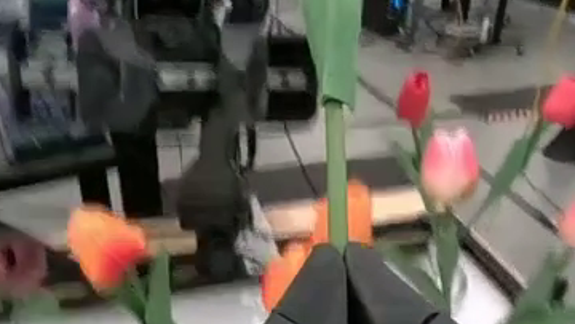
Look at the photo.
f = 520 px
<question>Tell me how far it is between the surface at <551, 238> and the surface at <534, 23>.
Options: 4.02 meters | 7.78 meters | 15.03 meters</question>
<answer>4.02 meters</answer>
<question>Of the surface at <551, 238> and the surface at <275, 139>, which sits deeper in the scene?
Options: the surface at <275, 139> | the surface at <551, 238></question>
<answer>the surface at <275, 139></answer>
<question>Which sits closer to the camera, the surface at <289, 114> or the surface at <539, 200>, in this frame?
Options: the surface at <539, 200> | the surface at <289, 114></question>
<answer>the surface at <289, 114></answer>
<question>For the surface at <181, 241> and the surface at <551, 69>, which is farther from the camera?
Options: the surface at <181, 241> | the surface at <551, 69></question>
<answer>the surface at <551, 69></answer>
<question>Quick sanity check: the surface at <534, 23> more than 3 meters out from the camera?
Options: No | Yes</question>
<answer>Yes</answer>
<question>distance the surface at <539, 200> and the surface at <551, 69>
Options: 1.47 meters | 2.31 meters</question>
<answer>2.31 meters</answer>
